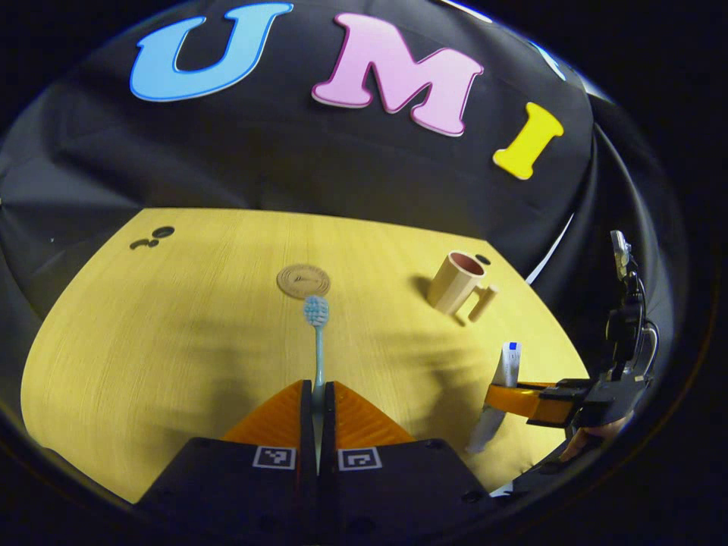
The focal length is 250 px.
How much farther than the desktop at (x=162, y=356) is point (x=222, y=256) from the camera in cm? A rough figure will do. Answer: 19
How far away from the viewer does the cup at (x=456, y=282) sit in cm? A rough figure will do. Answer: 40
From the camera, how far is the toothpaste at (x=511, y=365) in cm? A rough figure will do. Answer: 21
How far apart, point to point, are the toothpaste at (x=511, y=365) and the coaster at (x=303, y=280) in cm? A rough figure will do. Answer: 35
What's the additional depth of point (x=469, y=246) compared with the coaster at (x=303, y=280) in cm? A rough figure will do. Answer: 33
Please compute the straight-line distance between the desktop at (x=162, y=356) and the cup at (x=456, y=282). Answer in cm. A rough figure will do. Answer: 46
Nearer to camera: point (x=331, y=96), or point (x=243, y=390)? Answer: point (x=243, y=390)
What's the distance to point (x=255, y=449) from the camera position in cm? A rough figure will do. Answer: 5
